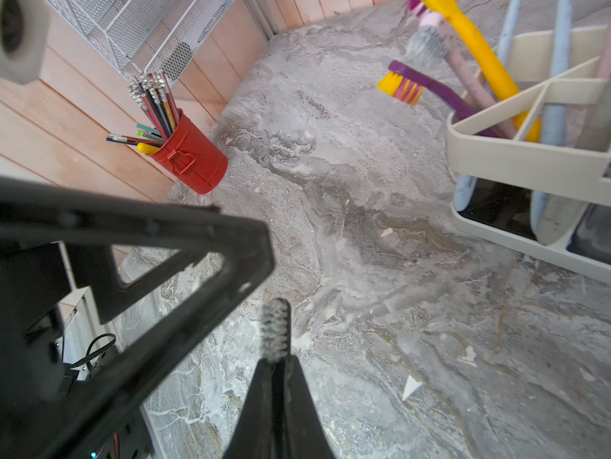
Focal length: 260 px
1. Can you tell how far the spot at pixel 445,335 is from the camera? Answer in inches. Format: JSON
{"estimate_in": 8.9}
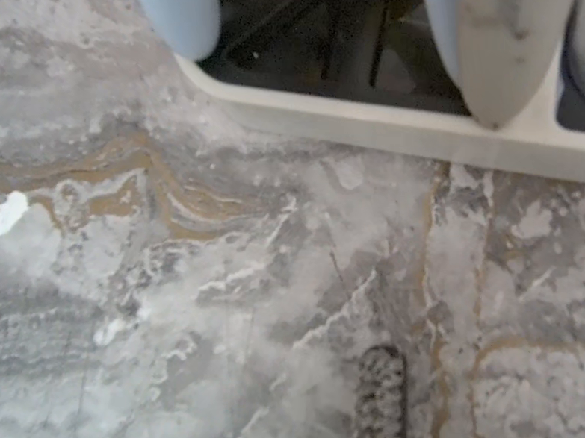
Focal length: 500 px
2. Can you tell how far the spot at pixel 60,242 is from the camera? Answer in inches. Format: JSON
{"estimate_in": 5.2}
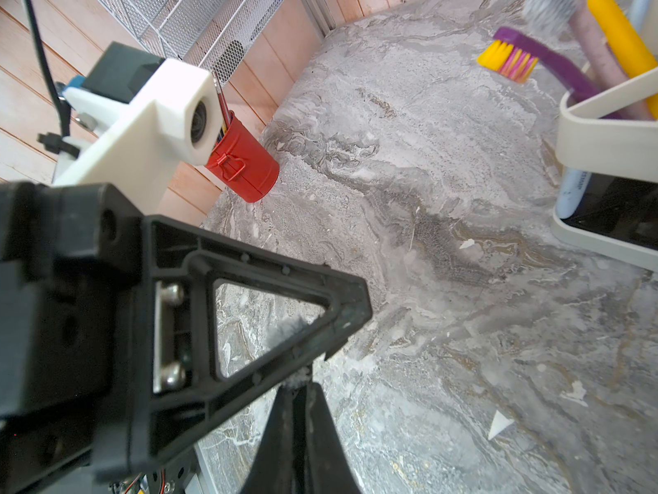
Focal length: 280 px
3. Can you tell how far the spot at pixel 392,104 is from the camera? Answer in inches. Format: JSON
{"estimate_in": 16.2}
